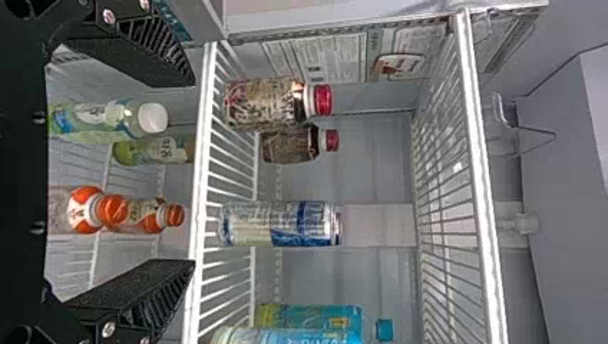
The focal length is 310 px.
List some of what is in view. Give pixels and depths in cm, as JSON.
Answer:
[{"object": "greenish bottle", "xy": [154, 151], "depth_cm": 55.3}, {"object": "white-capped bottle", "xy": [108, 119], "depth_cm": 40.4}]

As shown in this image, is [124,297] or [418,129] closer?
[124,297]

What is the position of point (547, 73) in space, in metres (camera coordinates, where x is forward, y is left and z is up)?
(0.490, -0.378, 0.154)

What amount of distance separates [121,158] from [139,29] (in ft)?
1.727

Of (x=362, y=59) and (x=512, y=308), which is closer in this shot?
(x=362, y=59)

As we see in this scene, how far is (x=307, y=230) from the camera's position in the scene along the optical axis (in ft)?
1.123

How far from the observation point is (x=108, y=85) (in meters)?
0.531

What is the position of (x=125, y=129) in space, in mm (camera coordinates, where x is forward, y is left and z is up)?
(411, 244, 54)

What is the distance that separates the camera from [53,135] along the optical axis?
43.0 centimetres

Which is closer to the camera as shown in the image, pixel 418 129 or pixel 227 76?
pixel 227 76

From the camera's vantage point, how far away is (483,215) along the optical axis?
11.03 inches

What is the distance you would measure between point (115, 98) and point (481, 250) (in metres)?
0.625

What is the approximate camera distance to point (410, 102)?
60.0cm

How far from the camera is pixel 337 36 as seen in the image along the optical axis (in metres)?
0.403

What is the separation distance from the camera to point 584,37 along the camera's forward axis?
40.4cm

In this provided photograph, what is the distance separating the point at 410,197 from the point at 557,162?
244 mm

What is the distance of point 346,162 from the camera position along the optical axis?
665mm

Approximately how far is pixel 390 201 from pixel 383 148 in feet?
0.368
